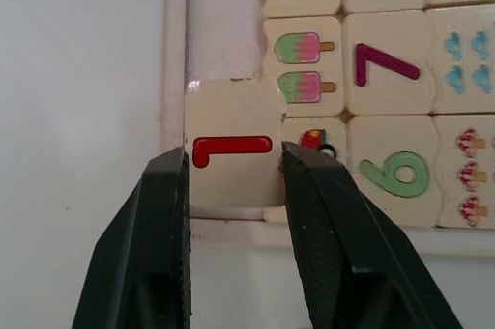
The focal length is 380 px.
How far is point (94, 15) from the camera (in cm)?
15.2
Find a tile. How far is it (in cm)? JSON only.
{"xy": [389, 79], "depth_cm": 12.5}
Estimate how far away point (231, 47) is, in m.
0.14
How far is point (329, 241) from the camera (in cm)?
6.6
